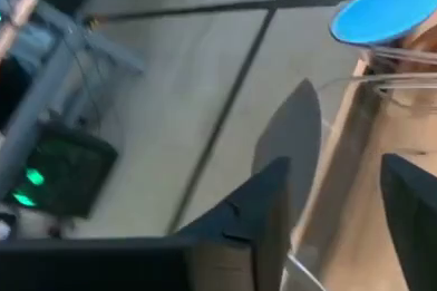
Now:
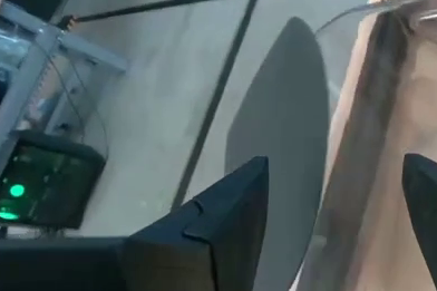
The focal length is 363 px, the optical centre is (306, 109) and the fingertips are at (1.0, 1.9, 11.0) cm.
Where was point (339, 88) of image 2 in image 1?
[331, 126]
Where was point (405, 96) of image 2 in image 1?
[378, 130]
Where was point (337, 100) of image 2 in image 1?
[329, 133]
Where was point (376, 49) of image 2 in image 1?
[357, 105]
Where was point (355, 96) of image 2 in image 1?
[342, 131]
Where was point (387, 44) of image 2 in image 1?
[366, 102]
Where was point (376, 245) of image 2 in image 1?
[348, 231]
